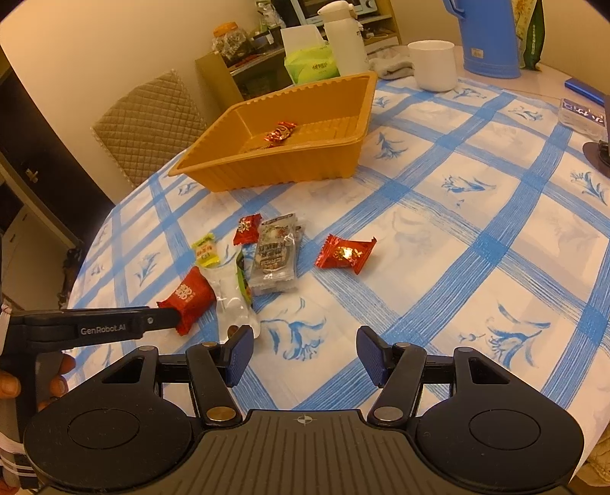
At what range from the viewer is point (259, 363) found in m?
0.218

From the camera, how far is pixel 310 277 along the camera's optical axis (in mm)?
251

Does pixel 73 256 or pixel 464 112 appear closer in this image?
pixel 464 112

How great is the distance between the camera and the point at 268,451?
46 millimetres

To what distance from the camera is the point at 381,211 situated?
0.883 feet

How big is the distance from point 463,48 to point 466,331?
0.586 m

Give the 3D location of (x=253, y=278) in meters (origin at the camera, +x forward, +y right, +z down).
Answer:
(0.248, -0.045, 0.013)

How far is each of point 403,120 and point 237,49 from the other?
1012mm

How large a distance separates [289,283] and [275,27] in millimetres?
1236

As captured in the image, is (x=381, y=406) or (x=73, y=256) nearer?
(x=381, y=406)

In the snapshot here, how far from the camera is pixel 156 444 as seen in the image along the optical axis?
0.043 meters

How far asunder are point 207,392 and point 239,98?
1.128 m

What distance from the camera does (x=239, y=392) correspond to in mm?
207

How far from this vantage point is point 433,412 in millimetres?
55

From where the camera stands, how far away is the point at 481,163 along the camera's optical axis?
0.854ft

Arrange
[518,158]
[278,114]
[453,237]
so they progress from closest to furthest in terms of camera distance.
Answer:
[453,237] < [518,158] < [278,114]

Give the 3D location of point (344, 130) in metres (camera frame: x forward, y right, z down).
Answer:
(0.386, 0.060, -0.197)

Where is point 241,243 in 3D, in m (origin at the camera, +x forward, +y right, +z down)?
(0.299, -0.067, -0.021)

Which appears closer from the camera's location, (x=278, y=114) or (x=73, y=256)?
(x=278, y=114)

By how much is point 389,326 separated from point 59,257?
3.232 m

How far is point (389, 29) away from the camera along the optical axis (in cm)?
102.2

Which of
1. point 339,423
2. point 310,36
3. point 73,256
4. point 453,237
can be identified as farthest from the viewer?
point 73,256

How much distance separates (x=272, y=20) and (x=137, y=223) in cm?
116.4
